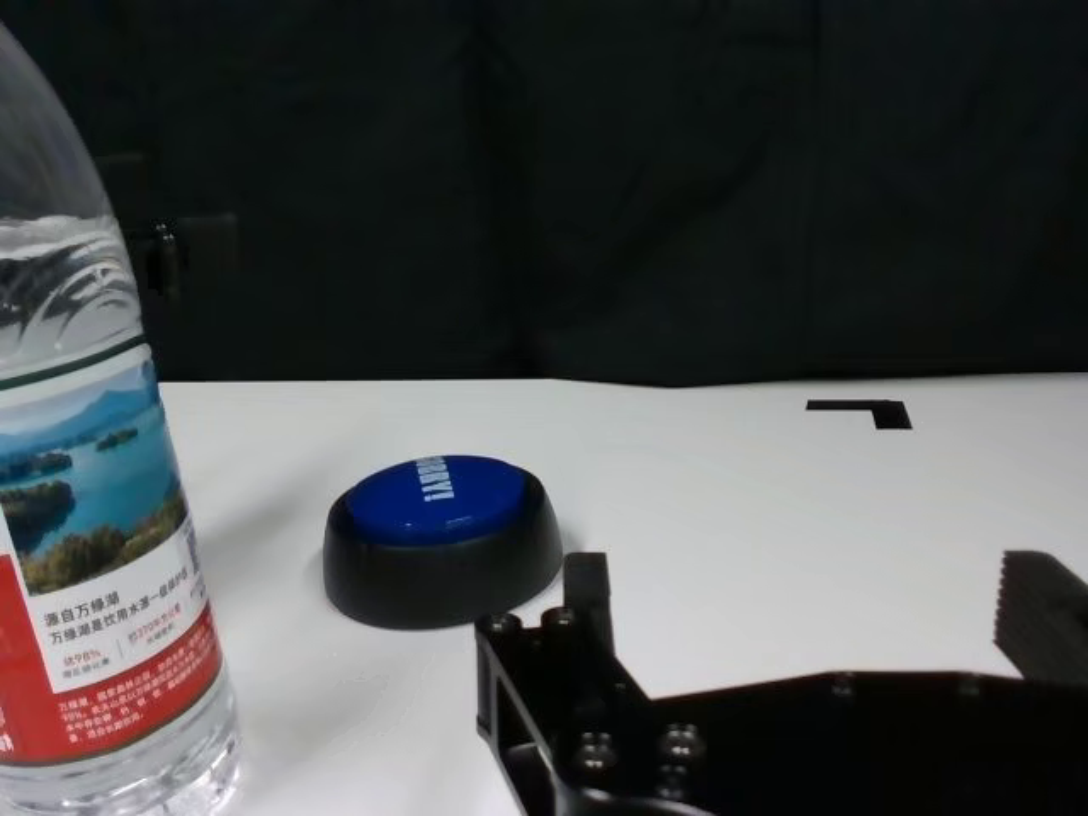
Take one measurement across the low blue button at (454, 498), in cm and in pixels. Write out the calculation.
Actual span ≈ 6.2 cm
Opposite edges: (349, 509), (523, 492)
Apparent span = √((523 − 349)² + (509 − 492)²) = 175 px
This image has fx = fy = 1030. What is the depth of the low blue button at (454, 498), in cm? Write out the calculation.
Distance = focal length × actual span ÷ apparent span = 1030 × 6.2 ÷ 175 = 36.5 cm
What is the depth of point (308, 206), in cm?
58.2
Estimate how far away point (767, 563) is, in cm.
37.3
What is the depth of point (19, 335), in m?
0.21
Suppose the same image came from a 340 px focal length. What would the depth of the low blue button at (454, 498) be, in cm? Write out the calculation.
Distance = focal length × actual span ÷ apparent span = 340 × 6.2 ÷ 175 = 12.0 cm
